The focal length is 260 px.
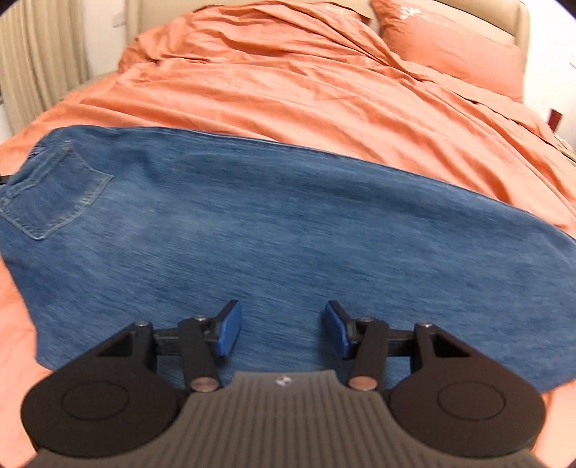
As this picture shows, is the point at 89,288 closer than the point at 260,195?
Yes

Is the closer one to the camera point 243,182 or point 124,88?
point 243,182

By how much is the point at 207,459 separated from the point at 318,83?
0.541 metres

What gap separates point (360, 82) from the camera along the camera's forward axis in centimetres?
49.4

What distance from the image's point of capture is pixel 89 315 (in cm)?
14.5

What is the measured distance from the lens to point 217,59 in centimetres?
63.3

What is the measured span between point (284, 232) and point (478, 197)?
0.227 metres

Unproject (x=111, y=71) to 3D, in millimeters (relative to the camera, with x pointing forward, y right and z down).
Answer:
(1206, -1108, -1105)

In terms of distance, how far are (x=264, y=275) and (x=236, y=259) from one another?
0.025m

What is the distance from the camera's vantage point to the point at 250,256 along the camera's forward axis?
0.639ft

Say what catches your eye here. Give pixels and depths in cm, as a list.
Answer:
- orange duvet (324, 83): 44.2 cm
- orange pillow (450, 47): 61.9 cm

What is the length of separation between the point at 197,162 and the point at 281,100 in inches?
7.76

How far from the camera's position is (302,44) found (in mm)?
633

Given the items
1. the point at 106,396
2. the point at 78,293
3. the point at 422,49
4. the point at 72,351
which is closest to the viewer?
the point at 106,396

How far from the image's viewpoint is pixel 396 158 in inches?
11.33

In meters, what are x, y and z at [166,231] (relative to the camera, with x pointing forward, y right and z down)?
(0.209, -0.098, -0.009)

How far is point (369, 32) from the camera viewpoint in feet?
2.002

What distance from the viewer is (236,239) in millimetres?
205
